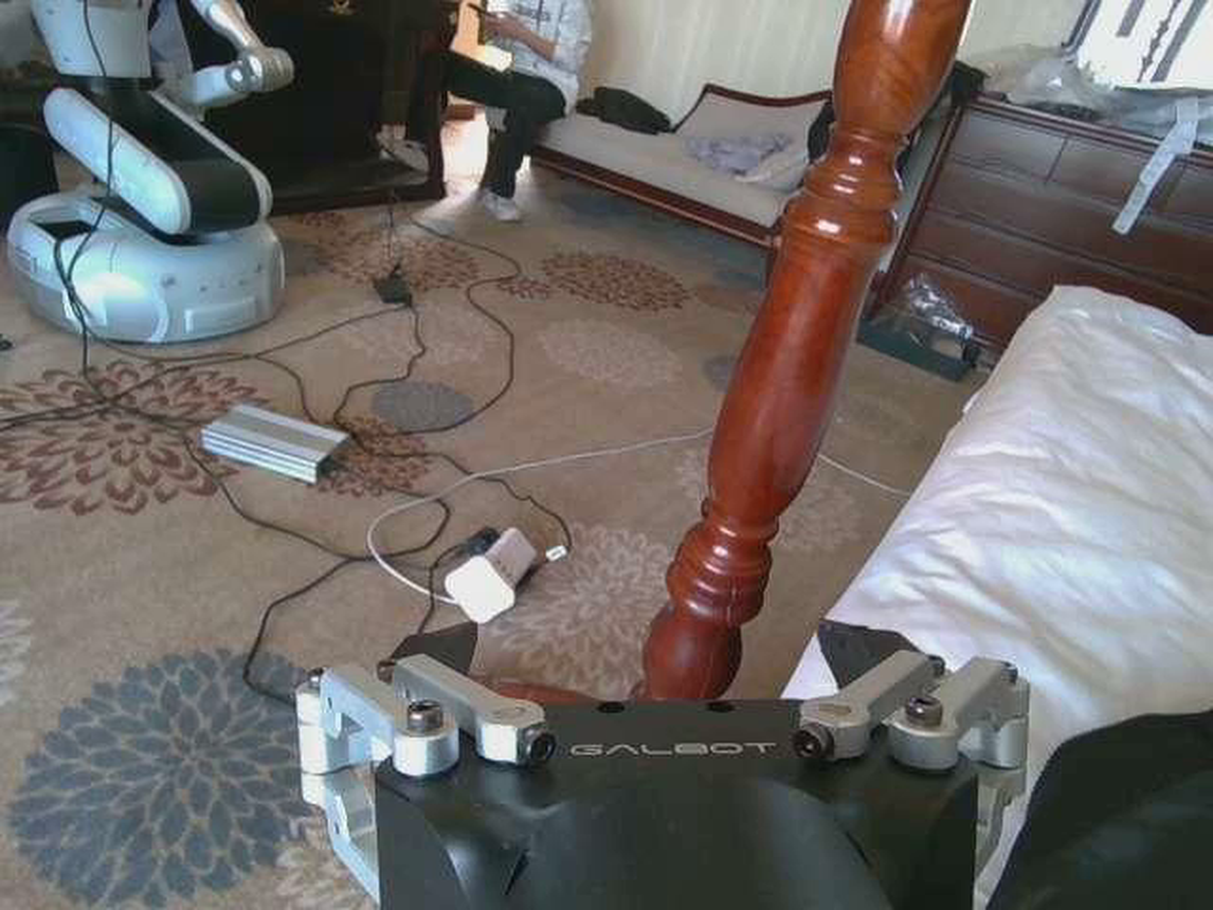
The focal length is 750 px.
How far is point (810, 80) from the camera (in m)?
3.322
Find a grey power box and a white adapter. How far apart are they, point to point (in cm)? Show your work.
Grey power box: pixel (275, 442), depth ≈ 150.3 cm
White adapter: pixel (489, 575), depth ≈ 124.3 cm
Gap in the image plane ≈ 52.7 cm
Depth gap = 150.3 - 124.3 = 26.0 cm
Total distance = √(gap in the image plane² + depth gap²) = √(52.7² + 26.0²) = 58.8 cm
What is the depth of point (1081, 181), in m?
2.545
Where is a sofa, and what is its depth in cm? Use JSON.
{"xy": [664, 160], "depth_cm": 309.7}
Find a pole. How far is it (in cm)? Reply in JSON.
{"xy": [796, 363], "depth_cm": 62.7}
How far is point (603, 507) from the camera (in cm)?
163.4
